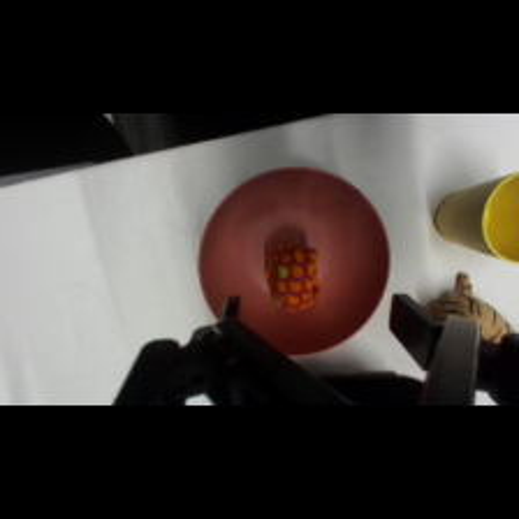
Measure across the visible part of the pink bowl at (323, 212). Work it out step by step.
Real size ~ 17.2 cm
Edges: (214, 213), (378, 300)
Size in pixels = sqrt((378 - 214)**2 + (300 - 213)**2) = 186 px
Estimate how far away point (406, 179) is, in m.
0.302
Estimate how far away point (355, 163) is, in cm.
29.9
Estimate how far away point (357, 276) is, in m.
0.289
